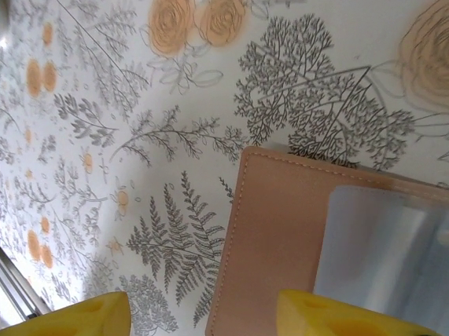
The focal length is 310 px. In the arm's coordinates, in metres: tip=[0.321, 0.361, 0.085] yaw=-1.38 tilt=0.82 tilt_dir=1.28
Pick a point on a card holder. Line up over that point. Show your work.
Card holder: pixel (284, 190)
Spot straight below the gripper: (291, 258)
Offset right in the picture ~ -0.003 m
Offset up in the picture ~ 0.030 m
Picture right, in the arm's axes = (cos(yaw), sin(yaw)) = (cos(-1.38), sin(-1.38)) = (0.190, -0.982)
Picture up, in the arm's axes = (-sin(yaw), cos(yaw)) = (0.982, 0.190)
Move = offset right * picture right + offset up * picture up = -0.003 * (0.190, -0.982) + 0.030 * (0.982, 0.190) = (0.029, 0.009) m
Goal = tip + move = (0.321, 0.361) + (0.029, 0.009) = (0.350, 0.370) m
Distance to move = sqrt(0.029**2 + 0.009**2) = 0.030 m
Lined up before moving (within 0.02 m)? 0.030 >= 0.02, so no
